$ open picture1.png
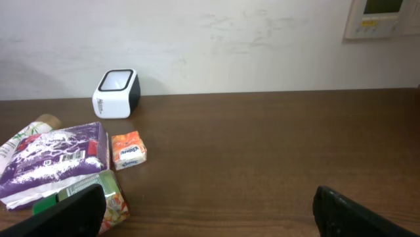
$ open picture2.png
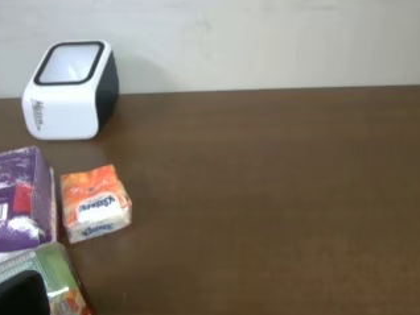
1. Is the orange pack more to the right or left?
left
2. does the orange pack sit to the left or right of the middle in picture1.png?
left
